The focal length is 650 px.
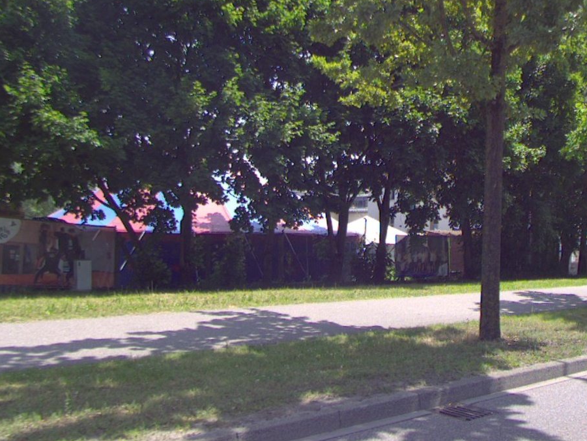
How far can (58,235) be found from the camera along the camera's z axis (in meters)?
18.7

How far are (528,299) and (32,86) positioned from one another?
12.2 meters

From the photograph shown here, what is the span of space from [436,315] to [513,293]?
518cm

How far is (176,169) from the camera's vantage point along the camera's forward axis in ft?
53.4

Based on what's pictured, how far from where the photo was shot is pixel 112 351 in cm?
763

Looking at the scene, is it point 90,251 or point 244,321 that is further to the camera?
point 90,251

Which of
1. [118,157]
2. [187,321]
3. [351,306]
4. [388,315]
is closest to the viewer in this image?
[187,321]

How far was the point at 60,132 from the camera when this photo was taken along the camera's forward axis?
15206 millimetres

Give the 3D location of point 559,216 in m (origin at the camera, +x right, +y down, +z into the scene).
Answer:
(12.25, -0.18, 29.03)

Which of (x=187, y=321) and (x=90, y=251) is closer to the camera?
(x=187, y=321)

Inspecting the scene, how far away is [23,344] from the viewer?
7.85 meters

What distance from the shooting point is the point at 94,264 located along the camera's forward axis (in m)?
19.2

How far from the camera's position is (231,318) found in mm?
10301

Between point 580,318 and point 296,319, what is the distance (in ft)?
17.8

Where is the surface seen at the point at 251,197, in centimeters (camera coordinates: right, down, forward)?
(-103, -53, 1647)

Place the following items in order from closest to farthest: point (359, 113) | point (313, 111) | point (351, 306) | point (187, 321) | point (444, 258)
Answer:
1. point (187, 321)
2. point (351, 306)
3. point (313, 111)
4. point (359, 113)
5. point (444, 258)

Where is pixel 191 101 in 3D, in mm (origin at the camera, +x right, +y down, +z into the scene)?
(-2401, -2712, 15635)

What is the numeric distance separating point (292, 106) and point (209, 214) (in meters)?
12.6

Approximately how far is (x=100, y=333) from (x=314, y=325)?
311cm

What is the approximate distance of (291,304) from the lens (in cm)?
1208

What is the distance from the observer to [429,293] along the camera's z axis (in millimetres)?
14980

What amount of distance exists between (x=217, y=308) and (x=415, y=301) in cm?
427

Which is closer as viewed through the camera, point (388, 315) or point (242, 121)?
point (388, 315)
